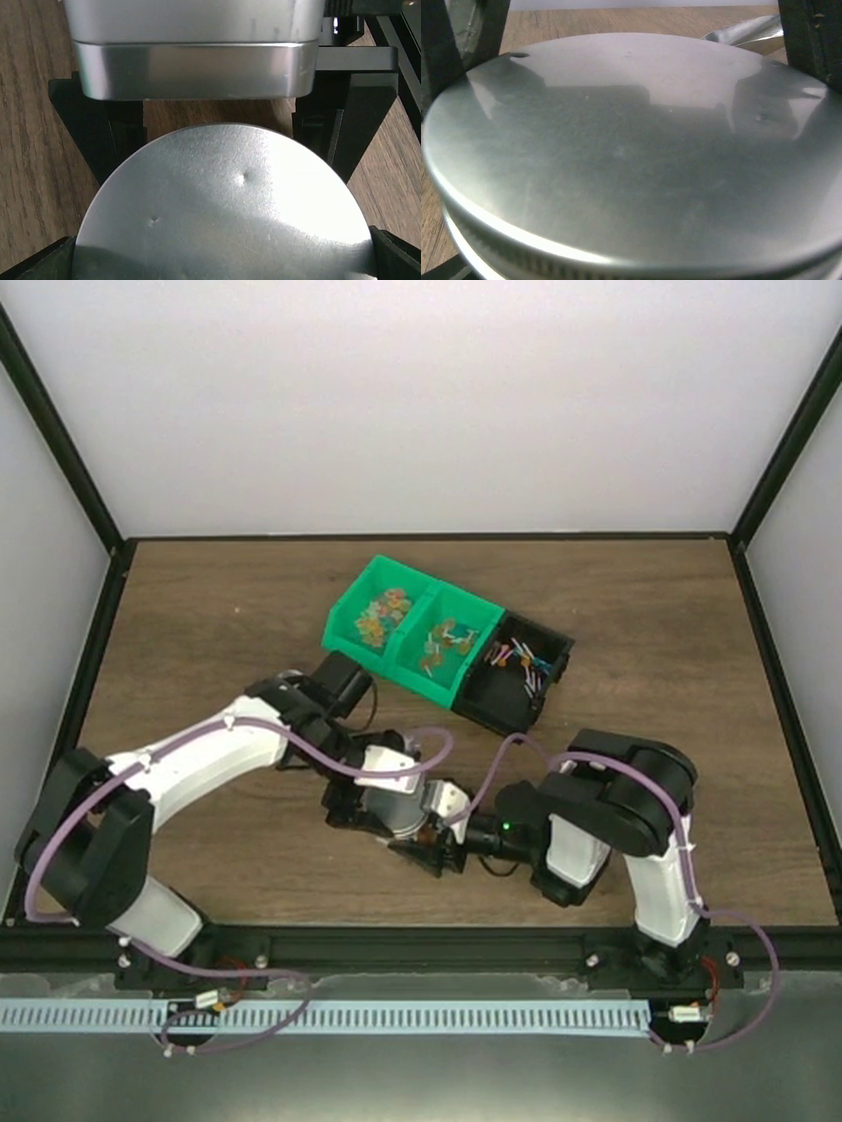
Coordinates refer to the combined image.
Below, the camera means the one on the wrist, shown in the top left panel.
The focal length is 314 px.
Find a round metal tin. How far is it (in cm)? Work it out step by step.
Position in the image: (227, 209)
Edge pixels: (82, 226), (367, 226)
Span in pixels = 367 - 82 = 285 px
True span ≈ 7.7 cm
Distance = focal length · true span / span in pixels = 314 · 7.7 / 285 = 8.5 cm
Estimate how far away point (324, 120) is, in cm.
12.3
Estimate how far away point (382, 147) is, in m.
0.195
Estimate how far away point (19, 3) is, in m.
0.215
